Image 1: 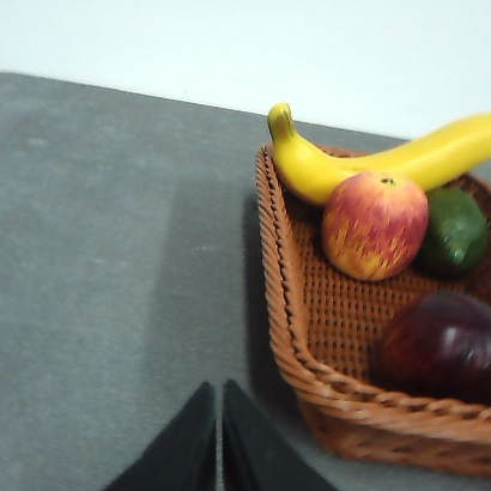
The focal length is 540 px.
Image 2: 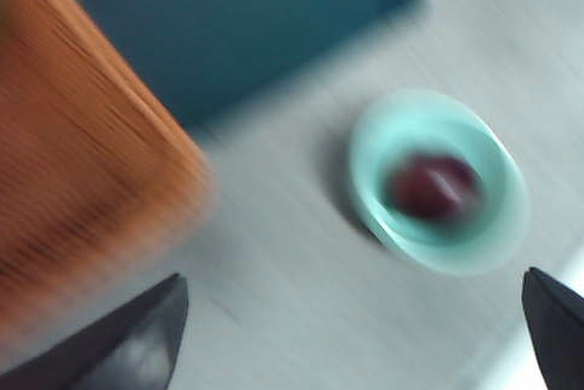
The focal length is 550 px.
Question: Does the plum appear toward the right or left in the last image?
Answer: right

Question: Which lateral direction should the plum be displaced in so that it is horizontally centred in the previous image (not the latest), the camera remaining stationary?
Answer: left

